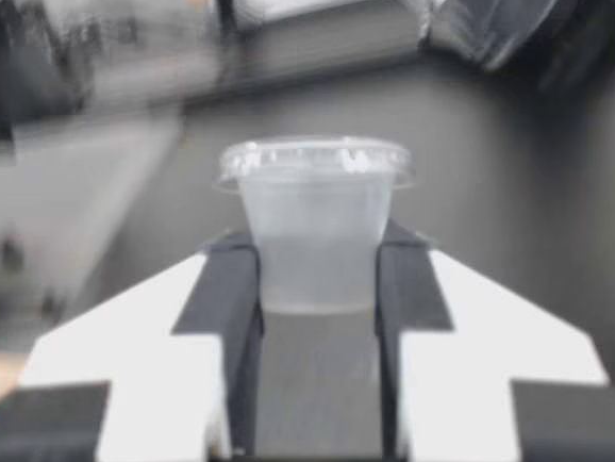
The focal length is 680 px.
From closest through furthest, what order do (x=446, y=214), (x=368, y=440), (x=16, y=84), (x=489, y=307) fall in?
(x=489, y=307) < (x=368, y=440) < (x=446, y=214) < (x=16, y=84)

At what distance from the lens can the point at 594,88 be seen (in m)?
0.491

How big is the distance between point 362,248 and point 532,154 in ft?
1.220

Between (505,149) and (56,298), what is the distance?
320 millimetres

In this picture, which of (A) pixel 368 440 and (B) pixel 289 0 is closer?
(A) pixel 368 440

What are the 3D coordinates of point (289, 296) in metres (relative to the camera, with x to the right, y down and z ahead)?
(-0.003, 0.010, 0.105)

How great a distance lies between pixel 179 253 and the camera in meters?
0.462

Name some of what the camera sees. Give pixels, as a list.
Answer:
- cup (314, 229)

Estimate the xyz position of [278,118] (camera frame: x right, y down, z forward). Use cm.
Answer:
(-2.6, -9.9, 60.3)

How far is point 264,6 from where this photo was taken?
803 mm

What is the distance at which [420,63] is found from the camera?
0.589 m

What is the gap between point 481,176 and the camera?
44.1 cm

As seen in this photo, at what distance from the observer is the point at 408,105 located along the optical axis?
55.4 cm

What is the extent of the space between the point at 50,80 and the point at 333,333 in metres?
0.486

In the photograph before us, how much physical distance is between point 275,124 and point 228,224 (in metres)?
0.149

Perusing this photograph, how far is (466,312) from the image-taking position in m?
0.077

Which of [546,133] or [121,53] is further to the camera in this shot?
[121,53]

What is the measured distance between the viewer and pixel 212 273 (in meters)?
0.091
